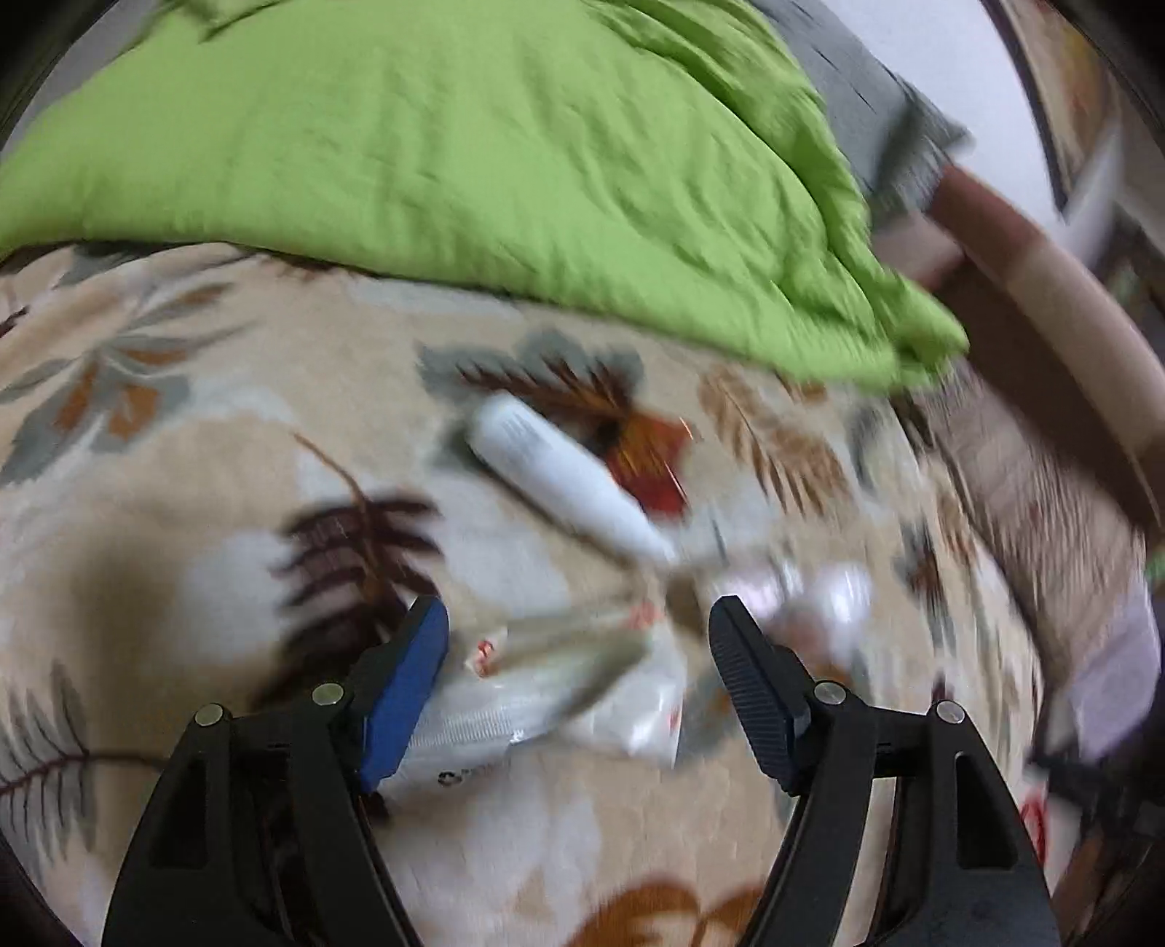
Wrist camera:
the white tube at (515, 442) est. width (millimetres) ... 31
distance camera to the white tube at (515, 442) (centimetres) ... 18.3
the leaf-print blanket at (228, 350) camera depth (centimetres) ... 16.2
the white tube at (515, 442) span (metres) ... 0.106
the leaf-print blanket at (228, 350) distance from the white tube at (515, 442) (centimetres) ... 15.6
